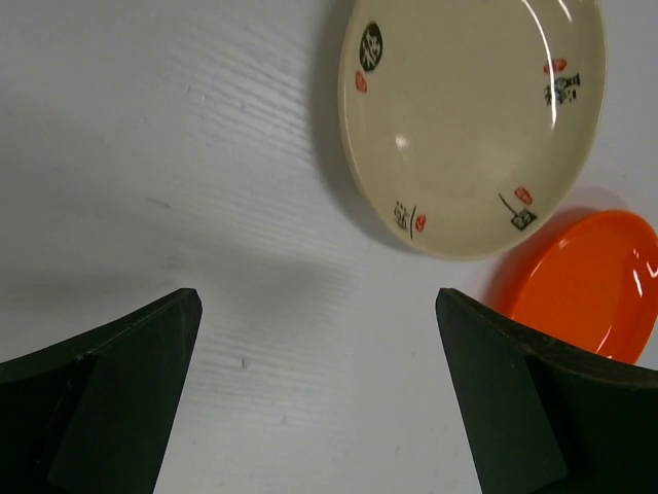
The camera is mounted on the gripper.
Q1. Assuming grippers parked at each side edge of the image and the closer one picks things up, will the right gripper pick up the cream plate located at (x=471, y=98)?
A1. Yes.

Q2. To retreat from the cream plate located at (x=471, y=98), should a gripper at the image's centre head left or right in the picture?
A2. Left.

